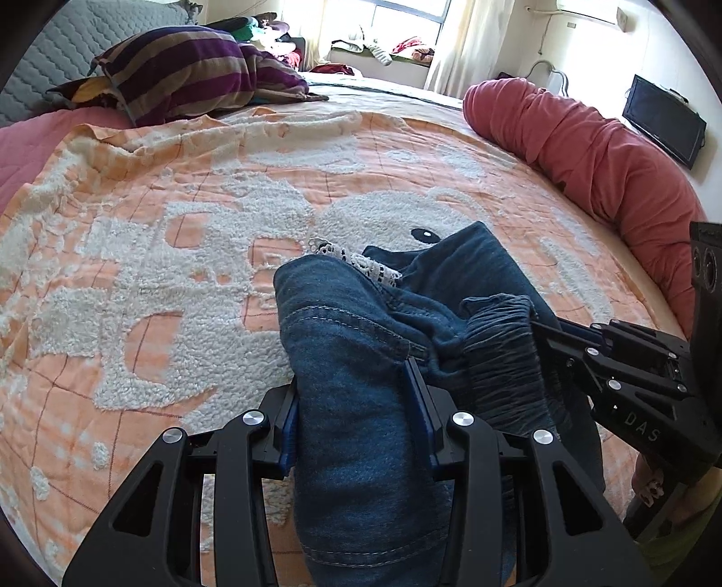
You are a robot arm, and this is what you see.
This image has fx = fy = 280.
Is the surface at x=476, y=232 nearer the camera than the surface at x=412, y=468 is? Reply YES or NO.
NO
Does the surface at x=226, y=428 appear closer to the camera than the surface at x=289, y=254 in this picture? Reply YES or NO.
YES
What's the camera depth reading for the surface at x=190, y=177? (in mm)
291
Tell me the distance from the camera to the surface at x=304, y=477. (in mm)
80
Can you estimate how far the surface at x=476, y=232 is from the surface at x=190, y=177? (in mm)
343
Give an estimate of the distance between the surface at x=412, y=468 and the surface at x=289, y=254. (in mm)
193
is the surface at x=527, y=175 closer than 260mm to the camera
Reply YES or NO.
NO
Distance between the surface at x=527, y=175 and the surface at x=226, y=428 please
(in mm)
736
